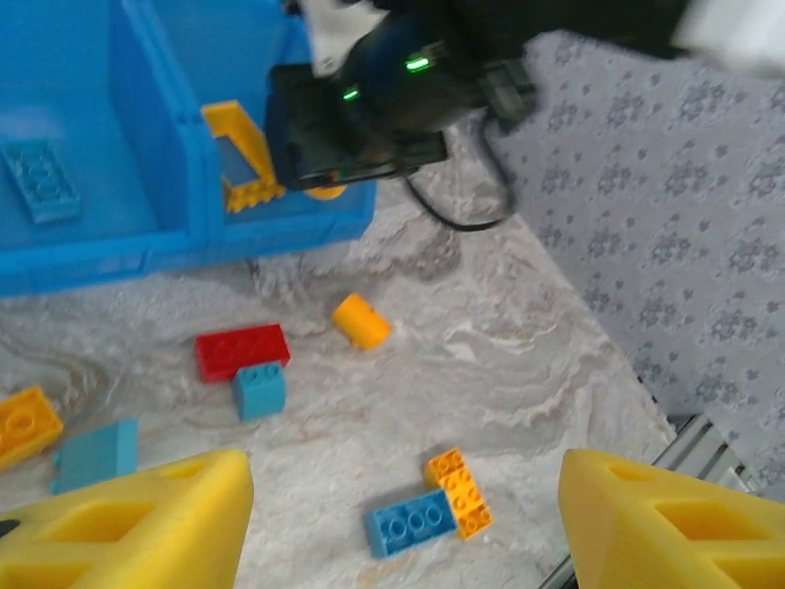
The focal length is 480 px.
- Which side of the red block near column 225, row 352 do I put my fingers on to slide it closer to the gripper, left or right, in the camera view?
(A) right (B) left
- B
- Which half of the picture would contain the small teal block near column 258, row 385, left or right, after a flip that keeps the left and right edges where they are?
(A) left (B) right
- A
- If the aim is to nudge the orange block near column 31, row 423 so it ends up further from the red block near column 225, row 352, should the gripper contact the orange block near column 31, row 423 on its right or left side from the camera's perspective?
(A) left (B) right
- B
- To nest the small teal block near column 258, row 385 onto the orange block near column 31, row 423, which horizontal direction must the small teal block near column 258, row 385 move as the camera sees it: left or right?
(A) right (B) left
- B
